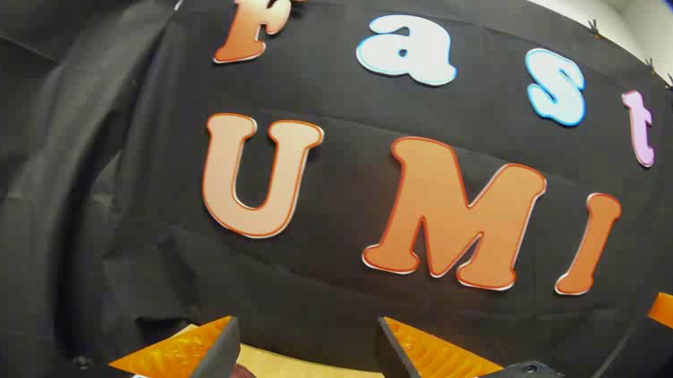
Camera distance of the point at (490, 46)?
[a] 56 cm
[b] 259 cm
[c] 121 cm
a
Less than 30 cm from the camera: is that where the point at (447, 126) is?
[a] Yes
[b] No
b
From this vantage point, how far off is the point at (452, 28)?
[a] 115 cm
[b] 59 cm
b
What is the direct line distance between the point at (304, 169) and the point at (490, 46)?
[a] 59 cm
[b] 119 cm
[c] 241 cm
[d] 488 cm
a
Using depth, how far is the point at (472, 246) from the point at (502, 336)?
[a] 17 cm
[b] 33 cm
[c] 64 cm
b
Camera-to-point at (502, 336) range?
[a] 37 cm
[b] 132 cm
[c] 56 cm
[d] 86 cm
c
